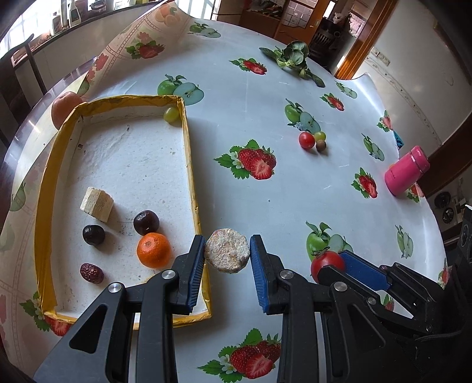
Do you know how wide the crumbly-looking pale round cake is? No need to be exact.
1 in.
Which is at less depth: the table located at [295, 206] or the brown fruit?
The table.
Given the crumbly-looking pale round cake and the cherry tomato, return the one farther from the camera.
The cherry tomato.
